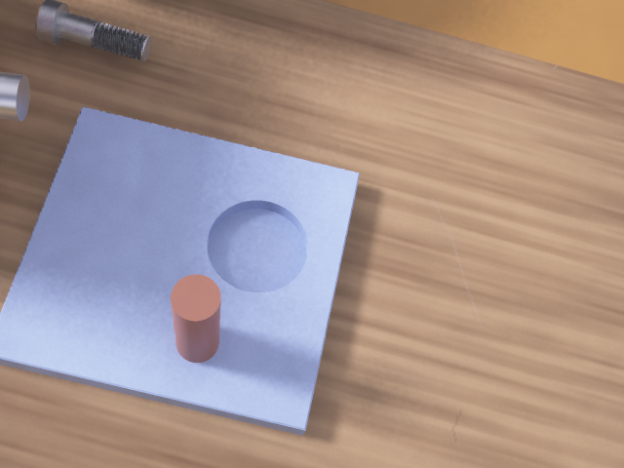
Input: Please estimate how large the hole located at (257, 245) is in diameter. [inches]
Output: 1.3
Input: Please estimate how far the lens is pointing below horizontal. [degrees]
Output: 64
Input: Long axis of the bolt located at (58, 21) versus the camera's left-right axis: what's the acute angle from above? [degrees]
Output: 15
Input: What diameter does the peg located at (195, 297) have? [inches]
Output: 0.5
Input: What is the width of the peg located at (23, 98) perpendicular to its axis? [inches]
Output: 0.6
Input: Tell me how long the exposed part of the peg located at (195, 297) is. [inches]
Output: 1.6
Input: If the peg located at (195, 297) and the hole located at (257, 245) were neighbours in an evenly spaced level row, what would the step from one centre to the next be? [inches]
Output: 1.5
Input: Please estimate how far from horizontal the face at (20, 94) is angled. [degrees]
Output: 88
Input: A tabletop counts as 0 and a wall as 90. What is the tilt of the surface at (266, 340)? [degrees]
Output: 0
